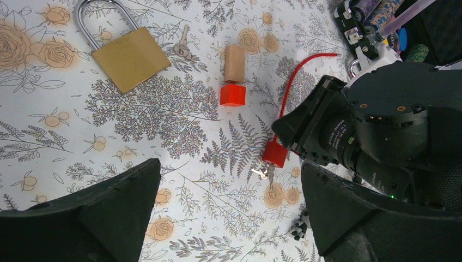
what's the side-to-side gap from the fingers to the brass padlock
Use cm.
left by 10.8 centimetres
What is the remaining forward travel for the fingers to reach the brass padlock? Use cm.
14.1 centimetres
